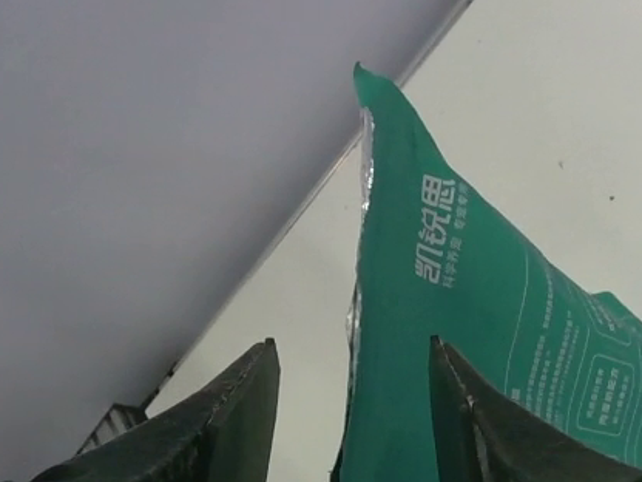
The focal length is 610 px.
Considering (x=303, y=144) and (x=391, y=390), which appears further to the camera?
(x=303, y=144)

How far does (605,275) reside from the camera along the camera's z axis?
1.567 ft

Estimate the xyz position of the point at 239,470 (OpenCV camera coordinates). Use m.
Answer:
(-0.013, 0.038, 0.099)

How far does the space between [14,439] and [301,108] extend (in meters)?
0.513

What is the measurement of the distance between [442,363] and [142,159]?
1.861 ft

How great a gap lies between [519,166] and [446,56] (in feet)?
0.587

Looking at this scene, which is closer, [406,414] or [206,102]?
[406,414]

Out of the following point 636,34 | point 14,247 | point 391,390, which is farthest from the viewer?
point 14,247

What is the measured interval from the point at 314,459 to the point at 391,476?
17.34 inches

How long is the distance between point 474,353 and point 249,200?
559 mm

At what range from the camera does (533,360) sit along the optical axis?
0.211m

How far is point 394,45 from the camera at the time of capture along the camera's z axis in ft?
2.411

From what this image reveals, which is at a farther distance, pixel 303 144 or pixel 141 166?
pixel 303 144

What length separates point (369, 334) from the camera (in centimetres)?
17.2

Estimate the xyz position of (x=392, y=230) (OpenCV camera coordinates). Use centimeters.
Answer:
(2.3, -0.3, 18.9)

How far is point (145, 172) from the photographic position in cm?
64.9

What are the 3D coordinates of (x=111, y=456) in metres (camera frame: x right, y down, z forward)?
(-0.027, 0.028, 0.080)

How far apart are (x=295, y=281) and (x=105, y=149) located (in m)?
0.234

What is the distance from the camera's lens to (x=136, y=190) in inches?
25.74

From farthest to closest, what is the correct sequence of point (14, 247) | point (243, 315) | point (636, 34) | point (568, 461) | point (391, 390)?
1. point (243, 315)
2. point (14, 247)
3. point (636, 34)
4. point (391, 390)
5. point (568, 461)

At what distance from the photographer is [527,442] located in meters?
0.080

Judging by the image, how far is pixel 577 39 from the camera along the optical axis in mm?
582

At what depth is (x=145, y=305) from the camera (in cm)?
73.4
